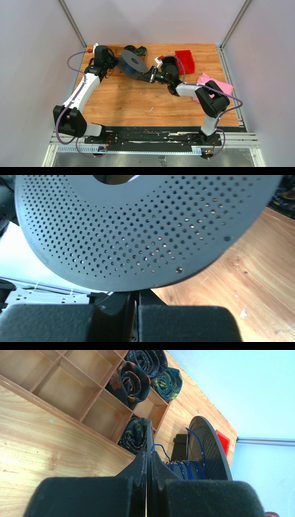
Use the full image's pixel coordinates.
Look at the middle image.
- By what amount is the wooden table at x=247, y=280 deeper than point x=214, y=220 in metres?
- The depth gap between point x=214, y=220 and the farther wooden table at x=247, y=280 is 0.160m.
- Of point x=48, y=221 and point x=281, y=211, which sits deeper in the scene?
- Between point x=281, y=211 and point x=48, y=221, the one that lies farther from the camera is point x=281, y=211.
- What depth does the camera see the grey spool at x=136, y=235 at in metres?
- The distance between the camera and the grey spool at x=136, y=235 comes out to 0.095m.
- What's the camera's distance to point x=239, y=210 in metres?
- Looking through the camera, point x=239, y=210 is about 0.081m away.
